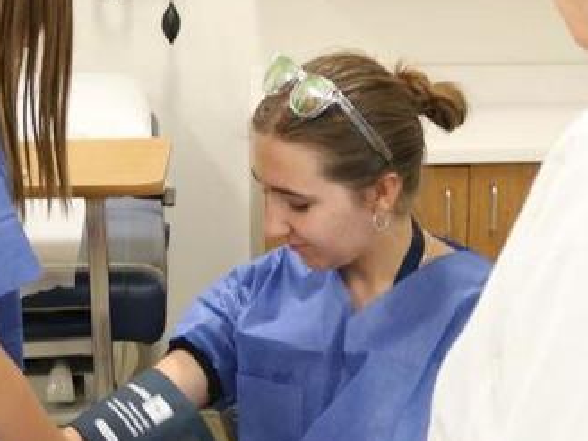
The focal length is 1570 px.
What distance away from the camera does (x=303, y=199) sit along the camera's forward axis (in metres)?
1.83

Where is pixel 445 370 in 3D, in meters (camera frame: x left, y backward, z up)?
(-0.10, -1.01, -0.10)

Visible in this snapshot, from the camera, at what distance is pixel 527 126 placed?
364 cm

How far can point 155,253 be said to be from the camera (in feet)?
9.23

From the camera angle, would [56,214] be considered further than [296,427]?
Yes

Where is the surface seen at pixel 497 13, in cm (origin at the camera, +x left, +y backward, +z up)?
(-50, -390, 51)

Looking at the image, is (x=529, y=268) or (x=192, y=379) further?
(x=192, y=379)

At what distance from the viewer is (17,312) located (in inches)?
59.2

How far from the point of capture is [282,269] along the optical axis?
6.36 ft

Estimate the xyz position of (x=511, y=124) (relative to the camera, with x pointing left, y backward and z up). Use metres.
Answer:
(-0.50, -3.67, 0.22)

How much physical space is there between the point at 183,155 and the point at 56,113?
2.36m

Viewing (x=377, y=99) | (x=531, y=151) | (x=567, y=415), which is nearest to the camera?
(x=567, y=415)

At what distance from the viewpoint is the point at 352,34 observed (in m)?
3.87

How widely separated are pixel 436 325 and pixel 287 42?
2.15 metres

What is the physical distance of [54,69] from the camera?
4.81ft

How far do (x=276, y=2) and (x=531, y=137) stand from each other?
2.40ft

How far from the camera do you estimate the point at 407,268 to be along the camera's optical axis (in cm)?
184

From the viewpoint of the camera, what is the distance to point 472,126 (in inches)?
144

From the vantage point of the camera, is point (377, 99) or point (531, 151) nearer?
point (377, 99)

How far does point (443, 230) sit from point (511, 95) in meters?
0.60

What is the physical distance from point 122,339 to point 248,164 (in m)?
1.25

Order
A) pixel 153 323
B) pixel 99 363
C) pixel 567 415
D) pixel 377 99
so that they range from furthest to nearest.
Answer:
pixel 153 323
pixel 99 363
pixel 377 99
pixel 567 415

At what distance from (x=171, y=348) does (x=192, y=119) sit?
1.98 m
